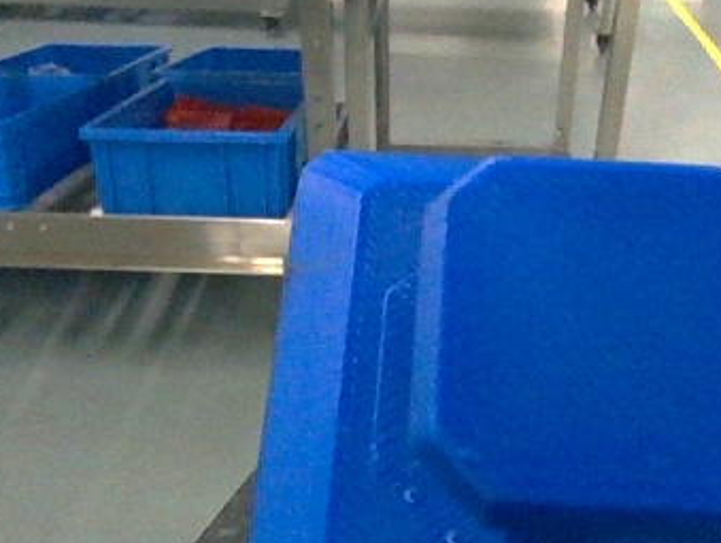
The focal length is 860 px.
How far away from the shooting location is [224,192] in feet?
5.038

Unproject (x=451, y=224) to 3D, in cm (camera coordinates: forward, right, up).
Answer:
(6.2, 0.7, 0.3)

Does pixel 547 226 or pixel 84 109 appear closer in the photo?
pixel 547 226

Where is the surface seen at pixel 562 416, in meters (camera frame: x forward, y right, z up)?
(0.057, 0.014, -0.010)

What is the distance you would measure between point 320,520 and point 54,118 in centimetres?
179.5

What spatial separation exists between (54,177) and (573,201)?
5.872ft

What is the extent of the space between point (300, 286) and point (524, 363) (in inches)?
0.78

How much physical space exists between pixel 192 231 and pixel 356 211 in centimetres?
149.9

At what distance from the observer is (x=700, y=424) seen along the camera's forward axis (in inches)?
2.22

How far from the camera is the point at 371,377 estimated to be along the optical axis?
0.064m

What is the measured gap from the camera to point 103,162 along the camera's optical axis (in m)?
1.531

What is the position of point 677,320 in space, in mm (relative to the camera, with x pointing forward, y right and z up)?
(61, 23, -4)

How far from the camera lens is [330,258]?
68 mm

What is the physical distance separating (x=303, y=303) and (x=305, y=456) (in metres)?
0.012

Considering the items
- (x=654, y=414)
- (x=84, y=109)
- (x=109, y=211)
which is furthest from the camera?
(x=84, y=109)

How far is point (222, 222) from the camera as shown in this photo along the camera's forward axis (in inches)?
60.12

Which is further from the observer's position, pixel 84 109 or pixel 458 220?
pixel 84 109

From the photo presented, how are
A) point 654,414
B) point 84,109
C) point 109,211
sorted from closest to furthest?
point 654,414, point 109,211, point 84,109

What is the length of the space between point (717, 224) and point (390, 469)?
0.031 meters

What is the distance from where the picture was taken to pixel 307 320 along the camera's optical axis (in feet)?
0.222

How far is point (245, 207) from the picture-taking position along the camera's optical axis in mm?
1545

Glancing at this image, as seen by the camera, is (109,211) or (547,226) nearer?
(547,226)

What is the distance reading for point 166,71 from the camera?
1943 millimetres
